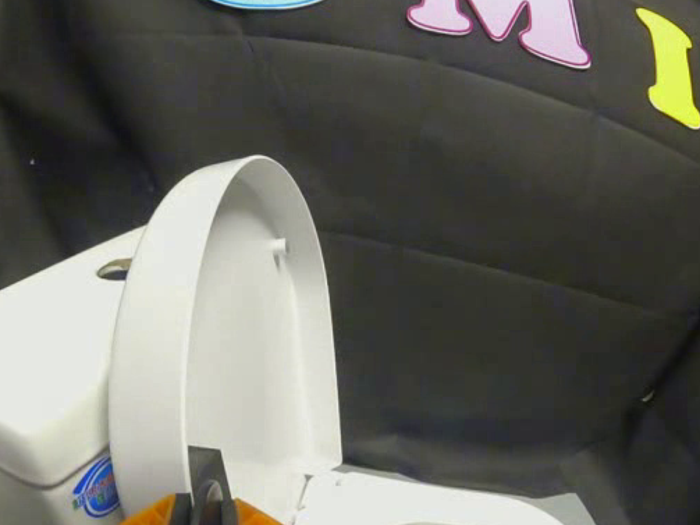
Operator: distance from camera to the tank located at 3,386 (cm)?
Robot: ~13 centimeters
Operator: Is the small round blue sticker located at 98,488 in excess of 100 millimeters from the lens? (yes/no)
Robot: yes
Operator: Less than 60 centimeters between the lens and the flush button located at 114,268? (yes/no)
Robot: yes
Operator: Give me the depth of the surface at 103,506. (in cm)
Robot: ~15 centimeters
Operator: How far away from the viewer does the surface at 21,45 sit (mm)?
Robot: ~709 millimeters
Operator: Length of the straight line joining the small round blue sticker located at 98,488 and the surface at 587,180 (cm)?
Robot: ~89 centimeters
